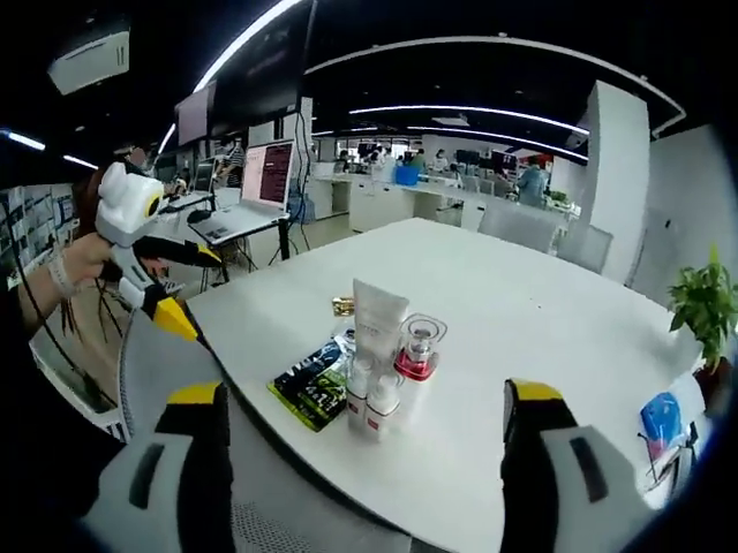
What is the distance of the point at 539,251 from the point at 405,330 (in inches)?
42.64

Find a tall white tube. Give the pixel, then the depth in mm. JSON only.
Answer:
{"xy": [377, 317], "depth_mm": 225}

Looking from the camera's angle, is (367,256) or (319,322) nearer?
(319,322)

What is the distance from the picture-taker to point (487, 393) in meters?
0.308

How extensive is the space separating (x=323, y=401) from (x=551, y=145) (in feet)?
20.744

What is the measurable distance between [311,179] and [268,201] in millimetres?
3232

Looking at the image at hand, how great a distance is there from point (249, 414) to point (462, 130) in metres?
6.230

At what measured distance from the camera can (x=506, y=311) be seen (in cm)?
50.7

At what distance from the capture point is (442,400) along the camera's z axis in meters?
0.305

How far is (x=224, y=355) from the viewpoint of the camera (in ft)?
1.176

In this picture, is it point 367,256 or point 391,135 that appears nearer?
point 367,256

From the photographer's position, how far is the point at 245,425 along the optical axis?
0.829 feet

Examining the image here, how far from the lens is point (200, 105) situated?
92.2 cm

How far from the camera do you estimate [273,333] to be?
426mm

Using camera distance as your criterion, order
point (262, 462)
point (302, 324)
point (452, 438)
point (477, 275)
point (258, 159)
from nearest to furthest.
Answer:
1. point (262, 462)
2. point (452, 438)
3. point (302, 324)
4. point (477, 275)
5. point (258, 159)

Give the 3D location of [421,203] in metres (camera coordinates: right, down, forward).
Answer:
(0.761, -1.024, 3.222)

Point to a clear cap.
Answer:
[418, 351]

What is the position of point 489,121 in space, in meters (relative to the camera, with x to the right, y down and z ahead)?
(2.806, -3.555, 4.203)

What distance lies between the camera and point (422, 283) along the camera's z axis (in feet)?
2.027
